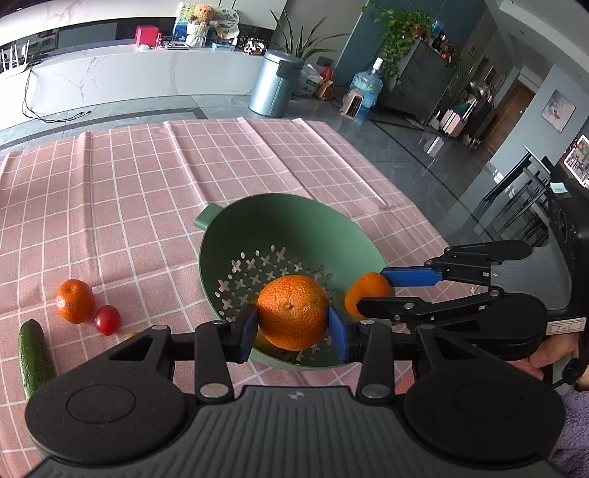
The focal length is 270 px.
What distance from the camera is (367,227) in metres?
0.462

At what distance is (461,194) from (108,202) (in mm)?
2469

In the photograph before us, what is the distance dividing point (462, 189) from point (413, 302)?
8.346ft

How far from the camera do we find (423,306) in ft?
0.542

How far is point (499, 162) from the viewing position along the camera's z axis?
330.0cm

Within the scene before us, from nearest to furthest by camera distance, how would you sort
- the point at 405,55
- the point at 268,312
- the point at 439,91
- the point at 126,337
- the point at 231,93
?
the point at 268,312 < the point at 126,337 < the point at 231,93 < the point at 405,55 < the point at 439,91

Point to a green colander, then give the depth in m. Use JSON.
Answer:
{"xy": [295, 213], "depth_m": 0.325}

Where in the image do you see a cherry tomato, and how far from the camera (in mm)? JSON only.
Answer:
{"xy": [108, 320], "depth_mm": 204}

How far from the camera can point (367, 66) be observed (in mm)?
2308

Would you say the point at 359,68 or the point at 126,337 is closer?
the point at 126,337

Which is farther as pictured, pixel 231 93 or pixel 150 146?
pixel 231 93

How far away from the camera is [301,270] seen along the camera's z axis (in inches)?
13.81

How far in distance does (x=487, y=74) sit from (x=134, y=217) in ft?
18.638

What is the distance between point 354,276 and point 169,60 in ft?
5.308

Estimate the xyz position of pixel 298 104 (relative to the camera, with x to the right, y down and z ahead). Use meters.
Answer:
(0.017, -1.084, 1.915)

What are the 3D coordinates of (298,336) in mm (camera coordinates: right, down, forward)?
(1, 46, 133)

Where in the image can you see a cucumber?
[35,357]

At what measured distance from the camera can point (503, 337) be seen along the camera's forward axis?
11.1 centimetres

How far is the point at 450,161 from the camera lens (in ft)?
8.509

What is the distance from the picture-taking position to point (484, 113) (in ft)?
11.722
